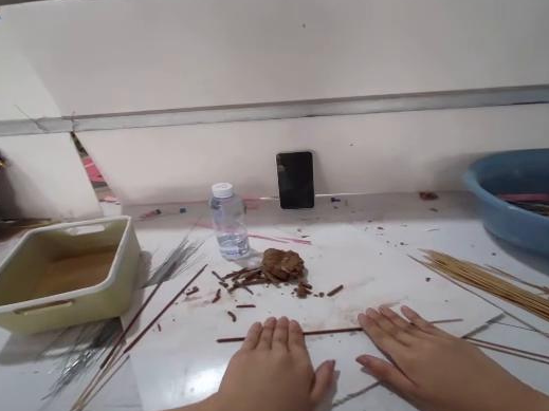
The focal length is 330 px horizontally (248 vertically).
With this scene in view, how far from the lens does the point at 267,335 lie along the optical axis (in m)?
0.39

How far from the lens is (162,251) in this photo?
632 mm

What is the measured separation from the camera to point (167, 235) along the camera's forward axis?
69.3 cm

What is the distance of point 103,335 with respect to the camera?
425mm

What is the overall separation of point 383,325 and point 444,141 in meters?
0.51

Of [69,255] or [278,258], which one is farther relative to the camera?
[69,255]

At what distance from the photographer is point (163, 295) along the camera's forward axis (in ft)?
1.62

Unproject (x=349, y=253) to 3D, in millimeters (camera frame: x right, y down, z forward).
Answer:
(130, 114, 575)

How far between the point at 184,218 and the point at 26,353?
44.7cm

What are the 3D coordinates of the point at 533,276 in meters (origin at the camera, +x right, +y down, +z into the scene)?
(0.395, 0.145, 0.512)

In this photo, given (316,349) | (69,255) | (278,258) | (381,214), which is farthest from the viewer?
(381,214)

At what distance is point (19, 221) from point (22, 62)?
542 millimetres

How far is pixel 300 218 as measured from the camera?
28.39 inches

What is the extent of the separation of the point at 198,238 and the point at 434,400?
50.4cm

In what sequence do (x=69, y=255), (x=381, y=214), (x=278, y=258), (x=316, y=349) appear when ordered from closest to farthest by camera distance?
(x=316, y=349) → (x=278, y=258) → (x=69, y=255) → (x=381, y=214)

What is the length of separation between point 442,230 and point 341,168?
27.2 centimetres

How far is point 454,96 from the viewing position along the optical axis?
0.62 metres

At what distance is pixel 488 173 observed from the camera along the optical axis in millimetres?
710

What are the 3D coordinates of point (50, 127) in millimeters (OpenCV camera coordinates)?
(-458, -211, 671)

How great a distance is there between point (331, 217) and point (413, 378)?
0.45m

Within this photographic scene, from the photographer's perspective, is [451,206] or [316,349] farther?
[451,206]

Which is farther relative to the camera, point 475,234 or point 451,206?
point 451,206

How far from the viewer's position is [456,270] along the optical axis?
528mm
